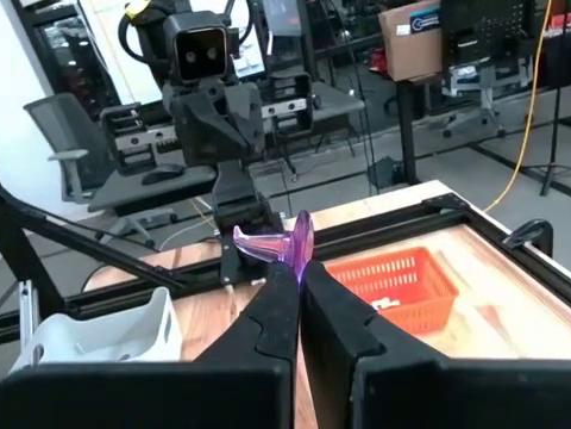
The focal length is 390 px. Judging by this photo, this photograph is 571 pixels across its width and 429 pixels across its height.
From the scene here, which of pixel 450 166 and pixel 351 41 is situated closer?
pixel 450 166

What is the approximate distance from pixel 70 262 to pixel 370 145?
2522mm

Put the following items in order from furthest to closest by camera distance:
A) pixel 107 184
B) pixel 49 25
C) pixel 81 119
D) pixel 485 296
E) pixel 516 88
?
pixel 516 88 → pixel 49 25 → pixel 81 119 → pixel 107 184 → pixel 485 296

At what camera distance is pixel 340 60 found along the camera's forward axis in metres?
3.429

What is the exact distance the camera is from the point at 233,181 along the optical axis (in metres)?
0.611

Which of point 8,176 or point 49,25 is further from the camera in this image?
point 49,25

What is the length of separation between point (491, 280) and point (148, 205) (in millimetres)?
826

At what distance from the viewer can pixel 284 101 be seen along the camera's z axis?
0.364 m

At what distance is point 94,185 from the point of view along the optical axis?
2.571 meters

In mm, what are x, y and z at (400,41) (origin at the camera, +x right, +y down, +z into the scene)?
(615, -933, 2098)

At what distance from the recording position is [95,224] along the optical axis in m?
3.014

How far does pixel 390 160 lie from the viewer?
2.914m

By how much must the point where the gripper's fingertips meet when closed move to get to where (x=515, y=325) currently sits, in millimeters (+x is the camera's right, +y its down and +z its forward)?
(265, 112, 354)

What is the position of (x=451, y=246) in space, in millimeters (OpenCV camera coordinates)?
(262, 50, 624)

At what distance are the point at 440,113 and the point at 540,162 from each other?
47.76 inches

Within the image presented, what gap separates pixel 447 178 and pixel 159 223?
85.20 inches

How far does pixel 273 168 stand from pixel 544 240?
304.5cm

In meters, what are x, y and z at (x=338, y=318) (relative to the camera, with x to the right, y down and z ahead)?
(0.010, 0.019, 0.072)

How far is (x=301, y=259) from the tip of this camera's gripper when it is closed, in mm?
6

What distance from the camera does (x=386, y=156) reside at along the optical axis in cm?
297.2

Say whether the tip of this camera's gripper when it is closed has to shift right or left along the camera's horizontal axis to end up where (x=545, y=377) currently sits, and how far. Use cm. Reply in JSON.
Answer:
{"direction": "right", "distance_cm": 1.8}

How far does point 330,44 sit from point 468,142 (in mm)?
1418

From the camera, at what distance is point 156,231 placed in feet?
9.625

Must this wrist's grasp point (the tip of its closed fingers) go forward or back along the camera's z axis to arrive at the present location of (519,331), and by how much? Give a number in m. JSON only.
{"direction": "forward", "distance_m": 0.346}

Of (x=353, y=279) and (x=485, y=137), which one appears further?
(x=485, y=137)

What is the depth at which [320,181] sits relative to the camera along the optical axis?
304.9 centimetres

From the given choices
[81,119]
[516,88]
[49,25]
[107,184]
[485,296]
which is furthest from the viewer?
[516,88]
